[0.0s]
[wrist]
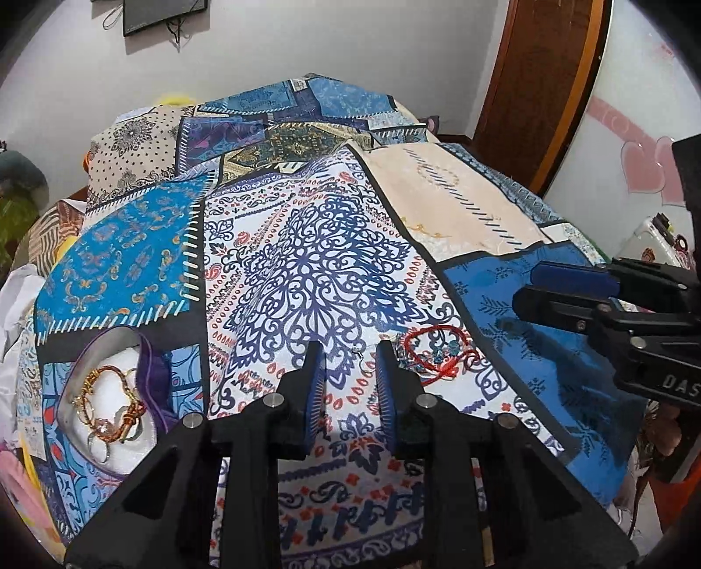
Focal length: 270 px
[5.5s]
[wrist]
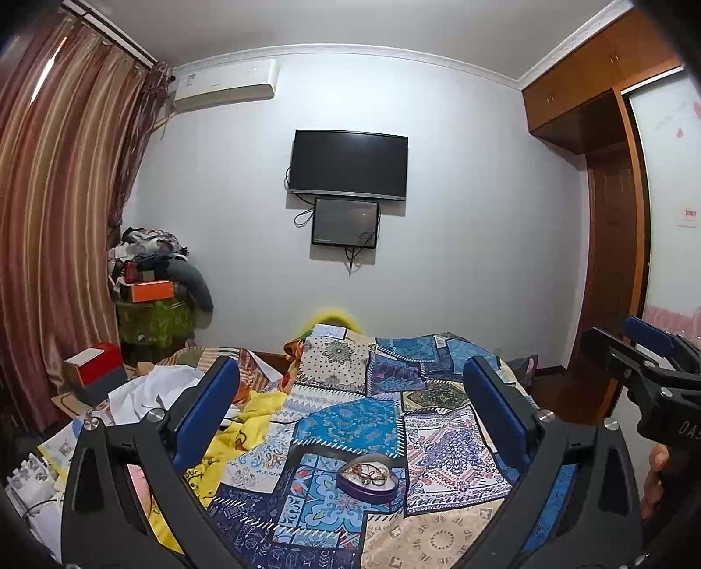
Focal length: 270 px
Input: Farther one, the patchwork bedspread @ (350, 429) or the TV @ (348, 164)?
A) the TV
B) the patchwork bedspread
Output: A
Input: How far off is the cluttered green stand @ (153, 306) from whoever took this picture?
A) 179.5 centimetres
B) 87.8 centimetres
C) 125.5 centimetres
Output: C
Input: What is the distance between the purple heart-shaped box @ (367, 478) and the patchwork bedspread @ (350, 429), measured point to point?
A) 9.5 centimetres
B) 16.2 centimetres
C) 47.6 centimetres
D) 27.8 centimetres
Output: B
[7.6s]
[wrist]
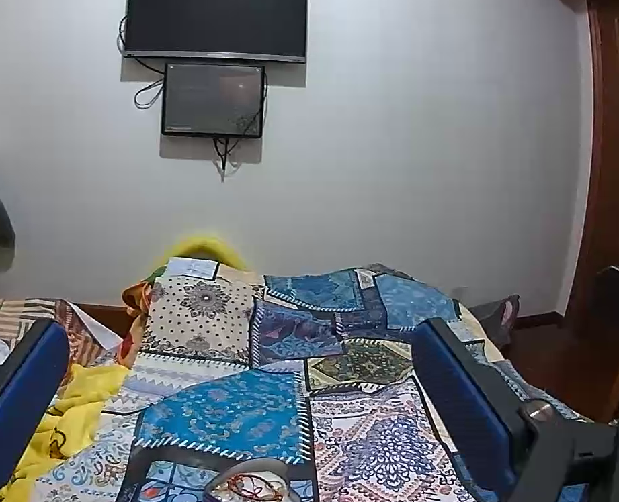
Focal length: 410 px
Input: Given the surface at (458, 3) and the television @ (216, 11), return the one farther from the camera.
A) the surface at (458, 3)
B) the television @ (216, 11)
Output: A
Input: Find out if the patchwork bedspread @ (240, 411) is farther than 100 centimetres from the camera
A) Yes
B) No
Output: B
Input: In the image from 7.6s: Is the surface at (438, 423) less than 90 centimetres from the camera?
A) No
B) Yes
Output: B
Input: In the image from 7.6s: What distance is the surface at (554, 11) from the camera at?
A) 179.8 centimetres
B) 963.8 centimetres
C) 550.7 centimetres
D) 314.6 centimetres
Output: A
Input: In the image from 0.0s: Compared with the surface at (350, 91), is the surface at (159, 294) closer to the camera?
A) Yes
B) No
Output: A
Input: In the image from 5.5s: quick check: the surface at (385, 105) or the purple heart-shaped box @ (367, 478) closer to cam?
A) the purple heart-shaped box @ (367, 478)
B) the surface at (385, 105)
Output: A
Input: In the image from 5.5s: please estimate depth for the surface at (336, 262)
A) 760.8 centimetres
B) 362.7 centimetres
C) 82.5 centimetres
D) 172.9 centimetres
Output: D
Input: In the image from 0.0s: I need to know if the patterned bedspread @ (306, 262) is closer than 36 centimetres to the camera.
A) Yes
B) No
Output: A
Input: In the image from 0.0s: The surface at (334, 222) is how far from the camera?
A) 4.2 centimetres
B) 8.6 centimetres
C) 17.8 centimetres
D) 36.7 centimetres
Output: C
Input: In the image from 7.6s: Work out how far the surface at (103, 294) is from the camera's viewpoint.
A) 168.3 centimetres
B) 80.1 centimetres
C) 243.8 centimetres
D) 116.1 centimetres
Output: A
